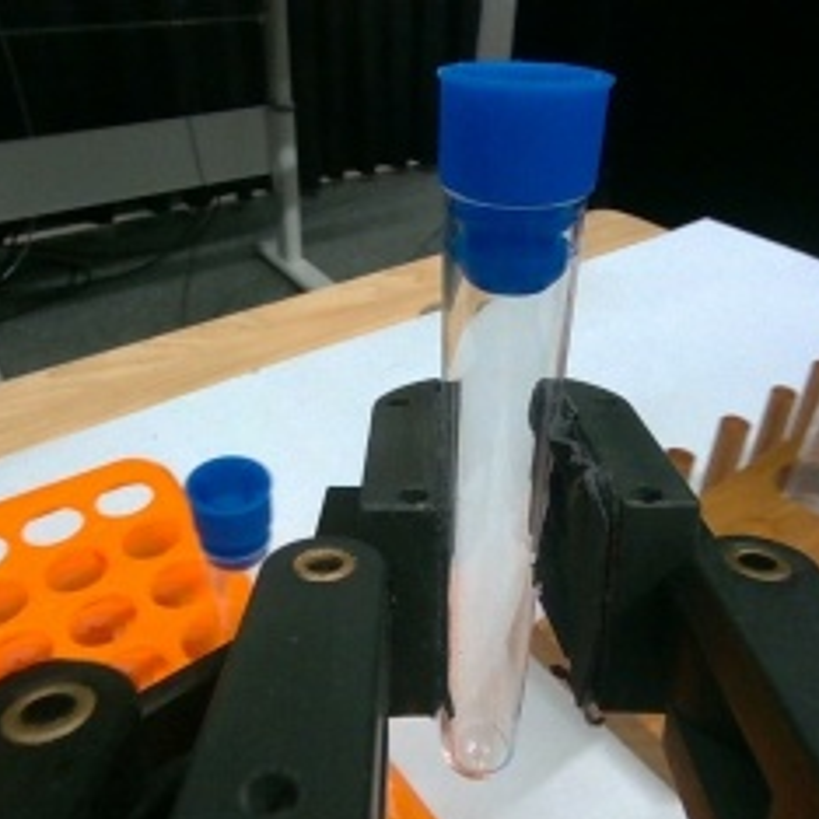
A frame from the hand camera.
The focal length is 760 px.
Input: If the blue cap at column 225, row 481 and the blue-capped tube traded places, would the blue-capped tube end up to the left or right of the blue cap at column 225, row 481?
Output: Left
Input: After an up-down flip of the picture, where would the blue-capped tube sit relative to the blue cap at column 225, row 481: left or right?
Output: Right
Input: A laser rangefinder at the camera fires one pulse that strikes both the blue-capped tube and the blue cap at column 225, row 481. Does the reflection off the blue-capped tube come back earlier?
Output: Yes
